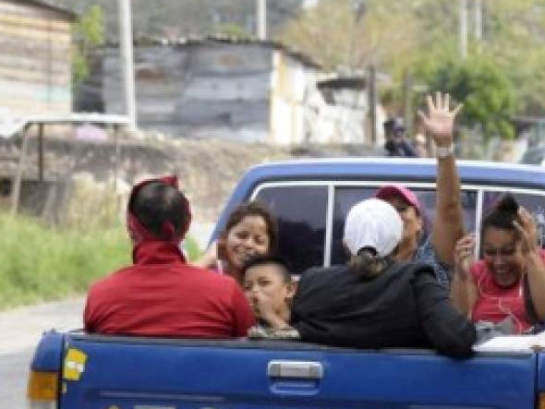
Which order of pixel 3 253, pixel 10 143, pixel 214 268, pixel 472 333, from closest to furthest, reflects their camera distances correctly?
pixel 472 333
pixel 214 268
pixel 3 253
pixel 10 143

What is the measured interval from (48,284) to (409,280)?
18.8 meters

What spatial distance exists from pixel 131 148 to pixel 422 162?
38784 millimetres

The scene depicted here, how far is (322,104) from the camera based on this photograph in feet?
241

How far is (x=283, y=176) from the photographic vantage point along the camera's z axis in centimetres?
933

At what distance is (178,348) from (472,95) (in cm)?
7058

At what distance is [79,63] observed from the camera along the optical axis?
70938 mm

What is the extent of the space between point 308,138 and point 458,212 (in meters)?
61.6

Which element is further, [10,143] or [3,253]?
[10,143]

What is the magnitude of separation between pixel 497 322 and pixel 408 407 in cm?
164

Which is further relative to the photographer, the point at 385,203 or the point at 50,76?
the point at 50,76

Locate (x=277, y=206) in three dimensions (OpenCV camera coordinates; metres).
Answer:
(0.02, 0.01, 9.37)

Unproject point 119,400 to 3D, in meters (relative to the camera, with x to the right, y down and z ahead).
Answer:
(-0.49, 0.62, 6.97)

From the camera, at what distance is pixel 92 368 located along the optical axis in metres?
6.97

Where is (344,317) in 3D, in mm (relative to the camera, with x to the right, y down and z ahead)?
(232, 366, 7130)

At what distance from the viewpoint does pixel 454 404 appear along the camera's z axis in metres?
6.73

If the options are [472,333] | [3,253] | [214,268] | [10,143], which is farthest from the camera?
[10,143]

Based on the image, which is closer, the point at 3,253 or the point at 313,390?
the point at 313,390

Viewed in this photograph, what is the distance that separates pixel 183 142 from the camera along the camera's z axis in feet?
168

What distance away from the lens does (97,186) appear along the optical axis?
3549 cm

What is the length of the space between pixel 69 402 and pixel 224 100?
190ft

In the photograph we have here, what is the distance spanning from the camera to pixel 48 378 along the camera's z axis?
702 cm

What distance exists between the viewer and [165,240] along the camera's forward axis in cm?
745
